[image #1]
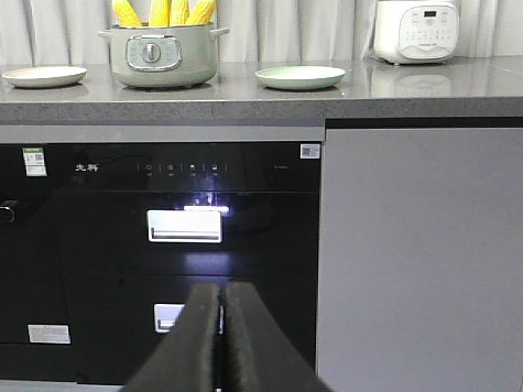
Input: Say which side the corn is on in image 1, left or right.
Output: left
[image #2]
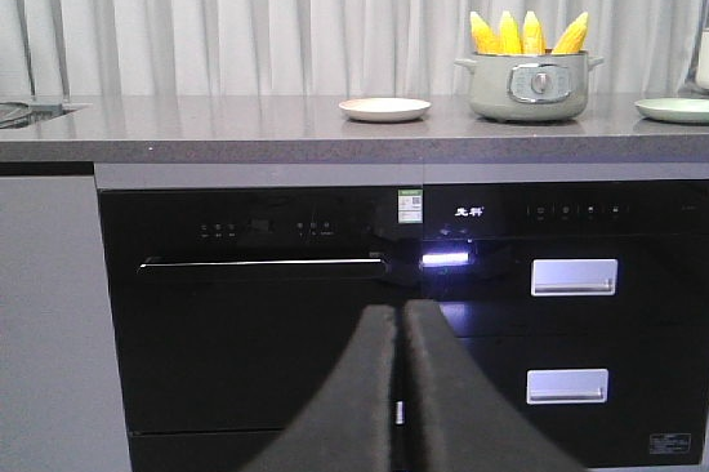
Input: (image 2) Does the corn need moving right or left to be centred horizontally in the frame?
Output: left
